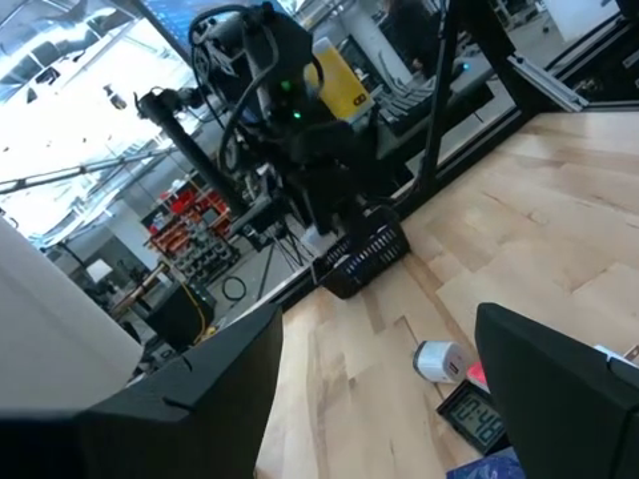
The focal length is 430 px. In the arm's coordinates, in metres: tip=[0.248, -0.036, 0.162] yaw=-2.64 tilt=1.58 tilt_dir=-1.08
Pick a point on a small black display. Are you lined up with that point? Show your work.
Small black display: at (466, 410)
Going straight down, the gripper lands: below the picture
Gap right in the picture ≈ -0.039 m
Gap up in the picture ≈ 0.151 m
Picture right, in the arm's axes = (cos(yaw), sin(yaw)) = (cos(-2.64), sin(-2.64)) = (-0.877, -0.481)
Picture up, in the arm's axes = (-sin(yaw), cos(yaw)) = (0.481, -0.877)
Move = gap right · picture right + gap up · picture up = -0.039 · (-0.877, -0.481) + 0.151 · (0.481, -0.877) = (0.107, -0.114) m
New position = tip + move = (0.248, -0.036) + (0.107, -0.114) = (0.355, -0.150) m
Distance to move = √(0.107² + (-0.114)²) = 0.156 m
Lined up (within 0.02 m)? 0.156 ≥ 0.02, so no
